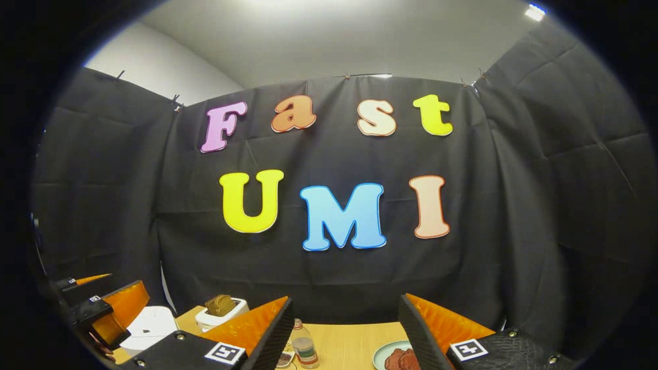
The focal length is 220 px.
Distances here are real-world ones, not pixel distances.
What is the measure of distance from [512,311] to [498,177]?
733 millimetres

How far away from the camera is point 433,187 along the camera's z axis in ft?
2.898

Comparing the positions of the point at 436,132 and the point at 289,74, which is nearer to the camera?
the point at 436,132

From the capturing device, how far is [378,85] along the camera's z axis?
1.103 metres

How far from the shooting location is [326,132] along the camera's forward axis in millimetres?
1025

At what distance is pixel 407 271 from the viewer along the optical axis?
2.600 feet

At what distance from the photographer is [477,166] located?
2.836ft

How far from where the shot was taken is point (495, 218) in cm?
77.2

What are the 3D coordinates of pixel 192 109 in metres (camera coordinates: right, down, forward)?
(-0.849, -0.558, 1.056)

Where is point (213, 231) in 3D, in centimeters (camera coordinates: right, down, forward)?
(-57.2, 23.8, 91.8)

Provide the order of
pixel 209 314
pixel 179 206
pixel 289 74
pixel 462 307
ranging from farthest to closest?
pixel 289 74, pixel 179 206, pixel 462 307, pixel 209 314

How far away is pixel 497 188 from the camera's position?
81.0cm

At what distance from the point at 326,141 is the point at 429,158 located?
1.626 feet

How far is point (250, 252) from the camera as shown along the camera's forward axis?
0.894 meters

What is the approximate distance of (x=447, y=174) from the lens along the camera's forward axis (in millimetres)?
893

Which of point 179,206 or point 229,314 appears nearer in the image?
point 229,314

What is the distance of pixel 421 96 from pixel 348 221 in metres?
0.888

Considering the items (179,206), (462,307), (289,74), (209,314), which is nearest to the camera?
(209,314)

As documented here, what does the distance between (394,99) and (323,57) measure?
1605mm

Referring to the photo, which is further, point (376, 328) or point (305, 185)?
point (305, 185)

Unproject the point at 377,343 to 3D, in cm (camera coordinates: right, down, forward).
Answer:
(15.4, 60.2, 52.0)

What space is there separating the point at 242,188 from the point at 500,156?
4.237ft

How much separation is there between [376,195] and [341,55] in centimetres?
210.6
